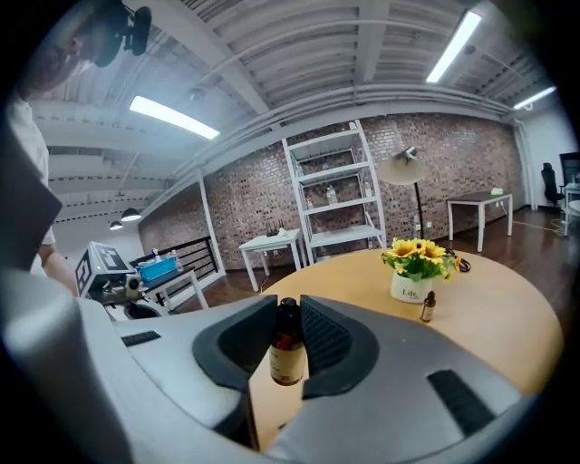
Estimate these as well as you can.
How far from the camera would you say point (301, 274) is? roughly 0.682 metres
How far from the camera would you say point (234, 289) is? roughly 2.221 metres
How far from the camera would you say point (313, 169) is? roughly 2.238 metres
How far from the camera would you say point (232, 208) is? roughly 2.829 metres
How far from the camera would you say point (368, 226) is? roughly 1.934 metres
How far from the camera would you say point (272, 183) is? roughly 2.500 metres
